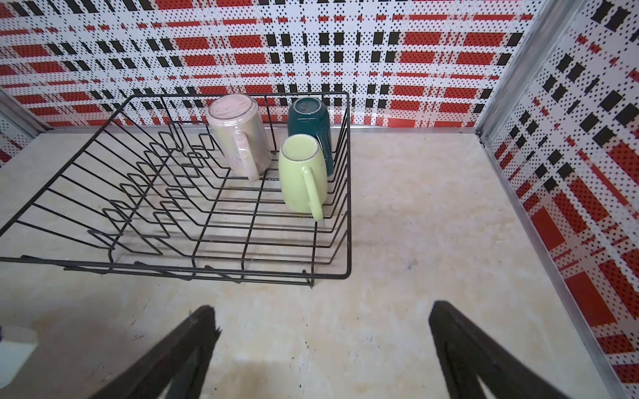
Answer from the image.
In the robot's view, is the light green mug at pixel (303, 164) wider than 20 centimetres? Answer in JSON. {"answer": false}
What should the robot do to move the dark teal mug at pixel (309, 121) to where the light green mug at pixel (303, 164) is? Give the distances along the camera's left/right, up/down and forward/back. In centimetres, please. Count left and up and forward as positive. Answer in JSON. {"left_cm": 0.6, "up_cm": -7.0, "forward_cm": -4.7}
